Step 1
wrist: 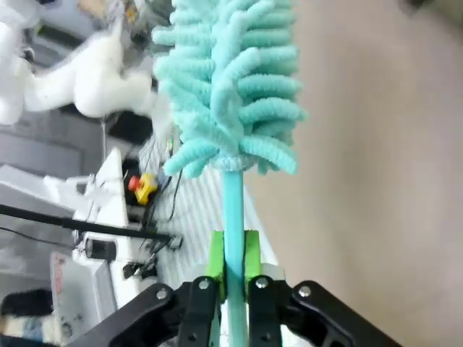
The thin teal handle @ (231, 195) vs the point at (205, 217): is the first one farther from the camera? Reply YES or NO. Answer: NO
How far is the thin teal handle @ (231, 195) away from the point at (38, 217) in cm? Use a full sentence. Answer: A string stretched from the thin teal handle @ (231, 195) to the point at (38, 217) would measure 46.3 centimetres.
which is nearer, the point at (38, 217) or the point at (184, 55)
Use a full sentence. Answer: In the comparison between the point at (38, 217) and the point at (184, 55), the closer to the camera is the point at (184, 55).
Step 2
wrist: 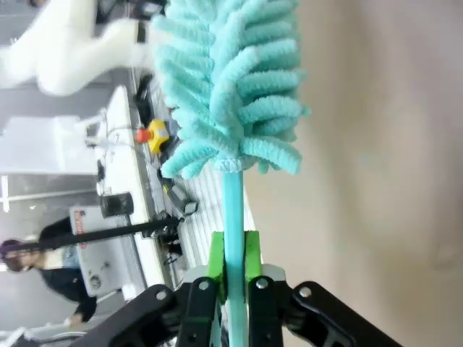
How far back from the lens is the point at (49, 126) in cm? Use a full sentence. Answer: The distance between the lens and the point at (49, 126) is 87.9 centimetres.
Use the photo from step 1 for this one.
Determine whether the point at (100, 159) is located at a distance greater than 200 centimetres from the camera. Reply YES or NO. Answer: YES
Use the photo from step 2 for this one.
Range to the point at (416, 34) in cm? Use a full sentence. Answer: The camera is separated from the point at (416, 34) by 16.2 centimetres.
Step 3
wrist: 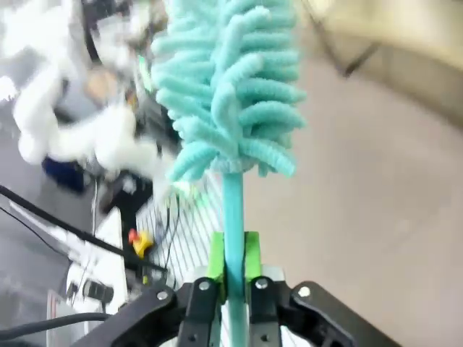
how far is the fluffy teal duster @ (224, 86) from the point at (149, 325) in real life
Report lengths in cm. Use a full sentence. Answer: From the point at (149, 325) to the fluffy teal duster @ (224, 86) it is 9.3 centimetres.
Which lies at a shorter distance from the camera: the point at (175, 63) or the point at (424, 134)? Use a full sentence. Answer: The nearer to the camera, of the point at (175, 63) and the point at (424, 134), is the point at (175, 63).
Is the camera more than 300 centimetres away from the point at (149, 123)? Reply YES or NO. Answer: NO
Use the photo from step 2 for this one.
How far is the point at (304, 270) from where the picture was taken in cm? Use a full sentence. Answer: The point at (304, 270) lies at roughly 28.8 centimetres from the camera.
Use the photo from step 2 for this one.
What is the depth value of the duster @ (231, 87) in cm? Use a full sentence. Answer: The z-distance from the camera to the duster @ (231, 87) is 9.4 centimetres.
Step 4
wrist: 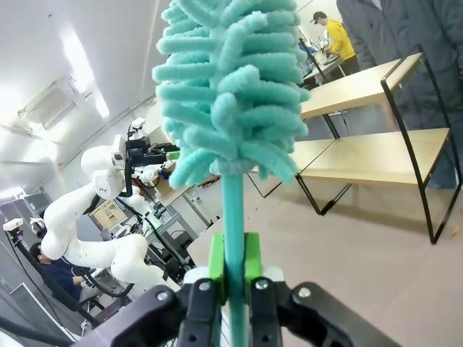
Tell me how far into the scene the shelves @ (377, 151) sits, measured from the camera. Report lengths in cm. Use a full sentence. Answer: In camera coordinates, the shelves @ (377, 151) has a depth of 56.3 centimetres.
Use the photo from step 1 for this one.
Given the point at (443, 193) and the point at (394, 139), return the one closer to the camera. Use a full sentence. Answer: Depth-wise, of the point at (443, 193) and the point at (394, 139), the nearer is the point at (443, 193).
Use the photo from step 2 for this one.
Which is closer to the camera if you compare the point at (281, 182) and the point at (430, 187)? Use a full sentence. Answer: Between the point at (281, 182) and the point at (430, 187), the lens is nearest to the point at (430, 187).
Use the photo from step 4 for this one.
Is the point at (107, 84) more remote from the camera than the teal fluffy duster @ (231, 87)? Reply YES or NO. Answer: YES
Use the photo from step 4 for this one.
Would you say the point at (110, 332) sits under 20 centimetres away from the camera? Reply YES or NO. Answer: YES
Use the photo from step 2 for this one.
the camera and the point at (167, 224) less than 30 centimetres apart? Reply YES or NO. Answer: NO
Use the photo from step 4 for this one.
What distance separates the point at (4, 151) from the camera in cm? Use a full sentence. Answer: The point at (4, 151) appears at a camera distance of 230.8 centimetres.
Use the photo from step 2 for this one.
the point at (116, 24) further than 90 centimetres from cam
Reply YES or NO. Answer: NO
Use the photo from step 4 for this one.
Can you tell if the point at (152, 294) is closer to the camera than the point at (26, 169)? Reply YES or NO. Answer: YES
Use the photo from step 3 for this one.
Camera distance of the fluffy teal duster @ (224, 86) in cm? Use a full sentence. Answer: The camera is separated from the fluffy teal duster @ (224, 86) by 9.2 centimetres.
